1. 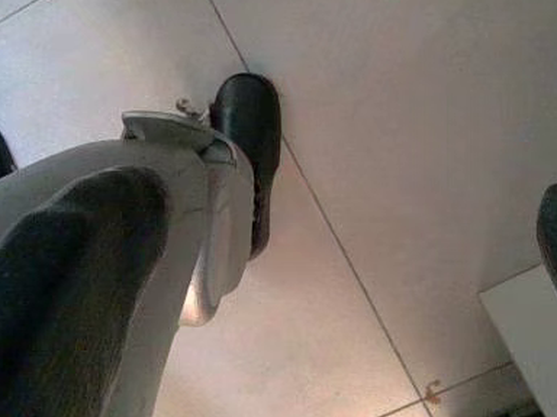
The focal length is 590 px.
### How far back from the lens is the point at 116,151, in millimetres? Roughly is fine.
217 mm

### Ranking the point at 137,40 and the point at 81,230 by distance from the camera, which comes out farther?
the point at 137,40

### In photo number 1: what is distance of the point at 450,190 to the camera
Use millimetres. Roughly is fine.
600 mm

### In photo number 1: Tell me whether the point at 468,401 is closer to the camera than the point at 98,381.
no

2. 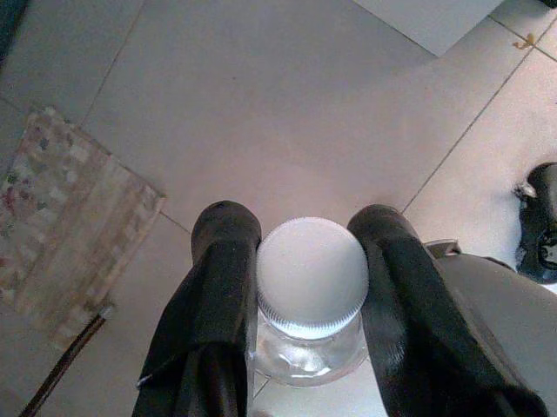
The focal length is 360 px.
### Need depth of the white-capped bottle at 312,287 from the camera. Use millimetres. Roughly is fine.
81 mm

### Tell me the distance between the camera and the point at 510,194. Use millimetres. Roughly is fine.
584 mm

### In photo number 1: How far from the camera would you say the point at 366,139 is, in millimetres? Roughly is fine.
597 mm

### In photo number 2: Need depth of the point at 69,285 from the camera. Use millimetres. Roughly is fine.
741 mm

